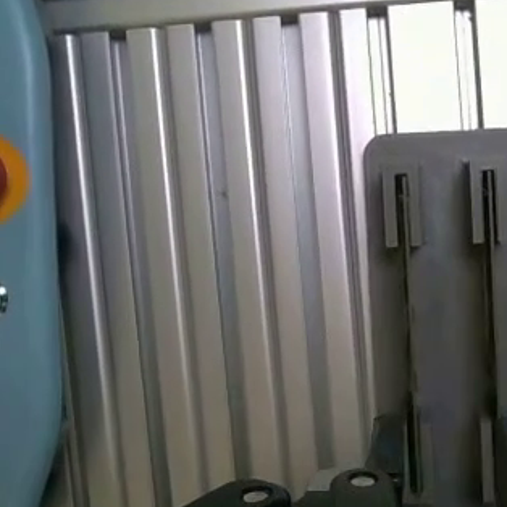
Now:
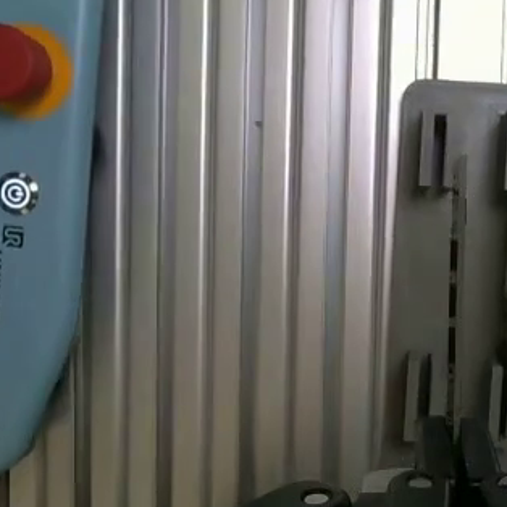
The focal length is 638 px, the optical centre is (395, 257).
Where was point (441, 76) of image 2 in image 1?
[400, 129]
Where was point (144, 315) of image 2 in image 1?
[131, 398]
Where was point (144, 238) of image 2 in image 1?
[122, 321]
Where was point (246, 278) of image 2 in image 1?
[227, 351]
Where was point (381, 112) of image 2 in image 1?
[344, 169]
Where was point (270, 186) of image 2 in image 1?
[241, 257]
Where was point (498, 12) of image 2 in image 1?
[451, 57]
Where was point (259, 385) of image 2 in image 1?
[251, 456]
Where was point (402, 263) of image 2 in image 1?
[381, 322]
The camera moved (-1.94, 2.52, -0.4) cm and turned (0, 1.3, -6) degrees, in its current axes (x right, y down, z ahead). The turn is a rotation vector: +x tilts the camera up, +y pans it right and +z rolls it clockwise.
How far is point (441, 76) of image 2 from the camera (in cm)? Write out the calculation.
In image 1: (400, 129)
Lens distortion: small
With the camera's turn undone = (400, 129) rotated by (0, -1.3, 6) degrees = (399, 129)
Parallax in y = 129 - 76 = 53 px
Pixels from centre = 129 - 257 = -128 px
Depth = (focal length * move down - pixels from centre * move ahead) / parallax = (638 * 2.52 - (-128) * (-0.4)) / 53 = (1607.76 - 51.2) / 53 = 1556.56 / 53 = 29.4 cm
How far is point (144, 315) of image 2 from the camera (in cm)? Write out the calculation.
In image 1: (131, 398)
Lens distortion: small
With the camera's turn undone = (131, 398) rotated by (0, -1.3, 6) degrees = (100, 370)
Parallax in y = 370 - 315 = 55 px
Pixels from centre = 370 - 257 = 113 px
Depth = (focal length * move down - pixels from centre * move ahead) / parallax = (638 * 2.52 - 113 * (-0.4)) / 55 = (1607.76 - (-45.2)) / 55 = 1652.96 / 55 = 30.1 cm
